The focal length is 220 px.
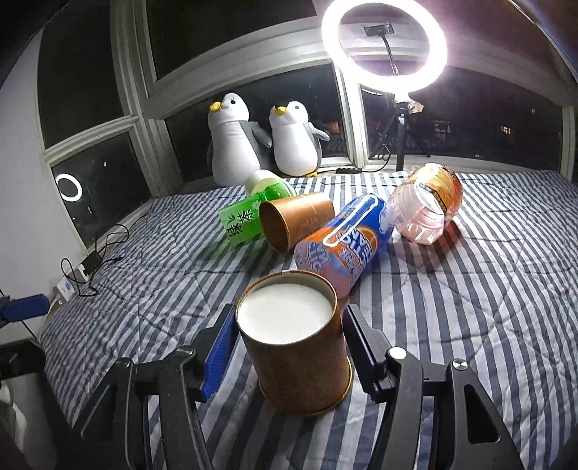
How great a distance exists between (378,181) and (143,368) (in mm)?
493

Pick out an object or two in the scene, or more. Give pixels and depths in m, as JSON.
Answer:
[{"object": "brown paper cup", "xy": [296, 347], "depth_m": 0.093}, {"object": "striped quilt", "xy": [470, 325], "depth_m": 0.147}]

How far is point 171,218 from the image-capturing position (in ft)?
1.733

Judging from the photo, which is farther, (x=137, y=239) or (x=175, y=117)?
(x=175, y=117)

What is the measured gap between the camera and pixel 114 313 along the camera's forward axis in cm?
26.3

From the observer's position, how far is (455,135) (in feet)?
1.550

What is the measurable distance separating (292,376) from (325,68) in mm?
686

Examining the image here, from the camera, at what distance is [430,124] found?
48.6 centimetres

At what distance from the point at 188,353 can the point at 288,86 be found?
689 mm

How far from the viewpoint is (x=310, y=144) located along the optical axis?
1.745ft

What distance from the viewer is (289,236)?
0.868 ft

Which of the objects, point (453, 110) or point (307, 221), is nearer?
point (307, 221)

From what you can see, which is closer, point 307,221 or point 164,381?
point 164,381

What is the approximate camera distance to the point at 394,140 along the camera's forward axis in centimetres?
47.6

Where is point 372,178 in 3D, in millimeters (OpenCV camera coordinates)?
(188, -165, 465)

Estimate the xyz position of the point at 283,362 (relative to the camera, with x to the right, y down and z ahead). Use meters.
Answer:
(-0.003, 0.053, 0.098)

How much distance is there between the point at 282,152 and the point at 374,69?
32.5 cm

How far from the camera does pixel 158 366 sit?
0.223 feet
